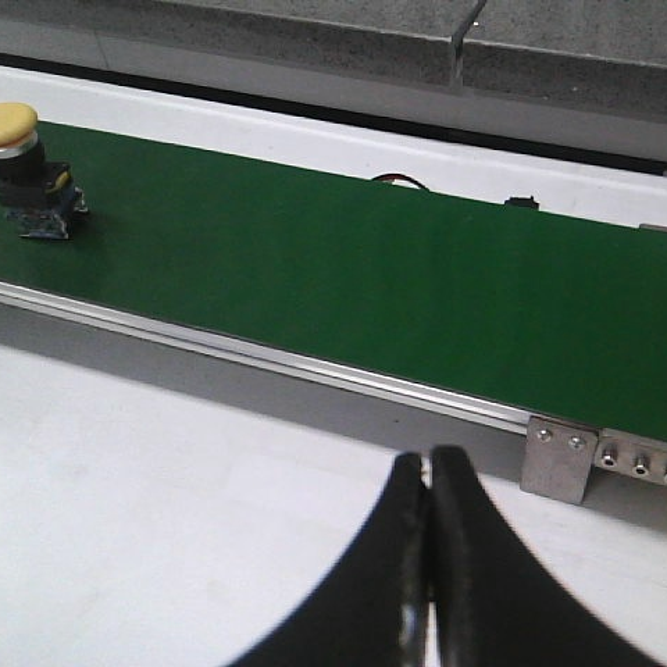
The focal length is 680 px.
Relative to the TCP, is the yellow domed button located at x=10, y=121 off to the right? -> no
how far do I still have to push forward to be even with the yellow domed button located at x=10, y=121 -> ~294 millimetres
